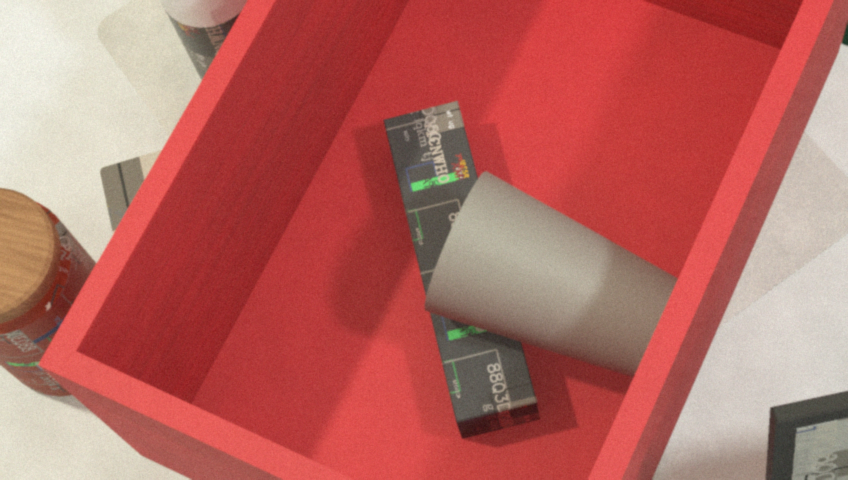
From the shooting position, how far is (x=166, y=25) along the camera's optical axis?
975 mm

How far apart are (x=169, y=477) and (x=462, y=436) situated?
16.4cm

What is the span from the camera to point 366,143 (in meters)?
0.926

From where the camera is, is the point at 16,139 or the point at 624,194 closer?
the point at 624,194

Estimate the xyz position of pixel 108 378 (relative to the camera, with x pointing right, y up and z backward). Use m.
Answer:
(-0.142, -0.062, -0.711)

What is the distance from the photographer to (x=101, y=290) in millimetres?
727

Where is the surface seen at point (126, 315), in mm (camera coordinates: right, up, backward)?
(-142, -36, -754)

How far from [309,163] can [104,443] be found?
195 mm

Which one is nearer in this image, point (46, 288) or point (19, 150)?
point (46, 288)

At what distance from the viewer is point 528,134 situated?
91.7cm

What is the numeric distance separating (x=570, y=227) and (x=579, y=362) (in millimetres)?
102

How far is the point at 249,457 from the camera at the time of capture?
690 millimetres

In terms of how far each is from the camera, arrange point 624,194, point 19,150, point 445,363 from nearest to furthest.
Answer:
point 445,363
point 624,194
point 19,150

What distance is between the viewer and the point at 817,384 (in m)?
0.848

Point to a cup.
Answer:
(546,280)

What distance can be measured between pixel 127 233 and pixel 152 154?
212 mm

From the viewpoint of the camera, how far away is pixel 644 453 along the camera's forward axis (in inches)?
28.67

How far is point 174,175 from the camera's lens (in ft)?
2.444
